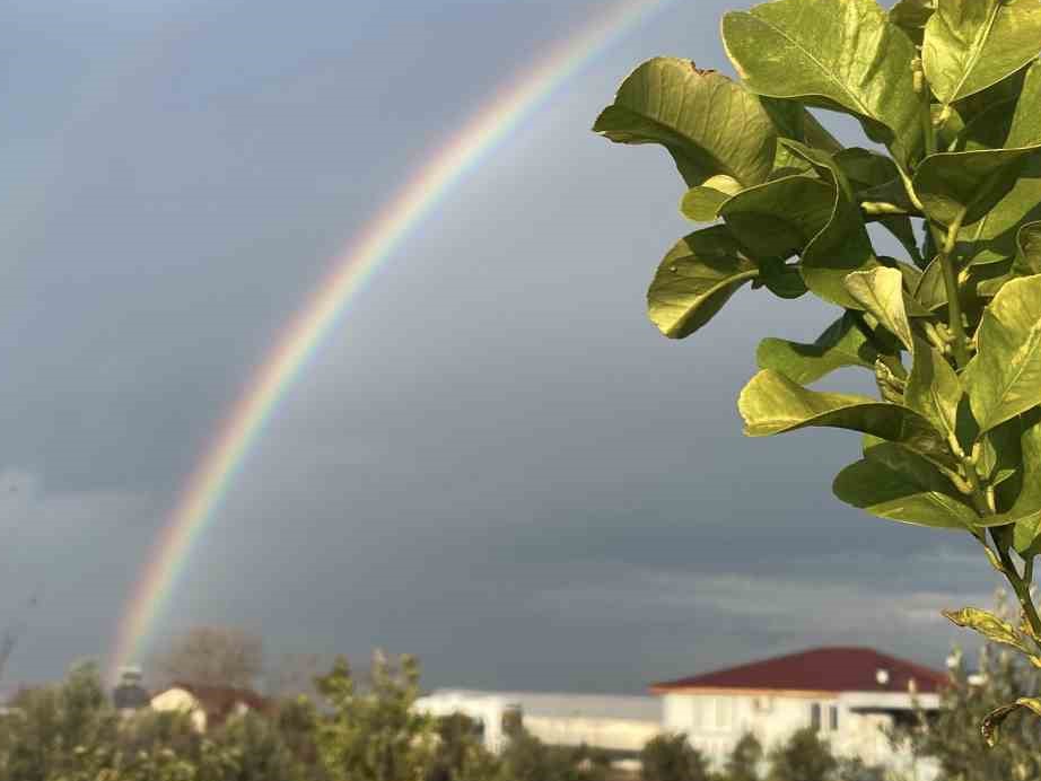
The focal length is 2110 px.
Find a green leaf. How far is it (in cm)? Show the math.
Pixel: (831, 412)
Edge pixels: (741, 396), (945, 444)
Span in pixels = sqrt((945 - 741)^2 + (444 - 396)^2) = 210 px
Actual span: about 7.7 cm
Distance = focal length * actual span / span in pixels = 2110 * 7.7 / 210 = 77.4 cm
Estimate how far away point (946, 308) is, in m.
0.790
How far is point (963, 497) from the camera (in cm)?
78.2
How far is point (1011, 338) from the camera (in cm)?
77.6
